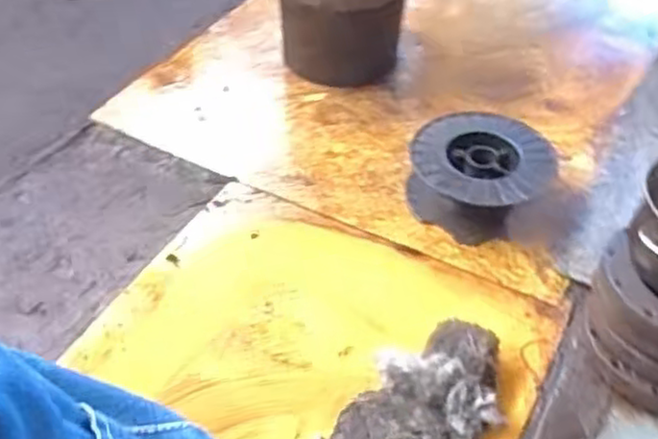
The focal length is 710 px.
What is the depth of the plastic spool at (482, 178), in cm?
124.0
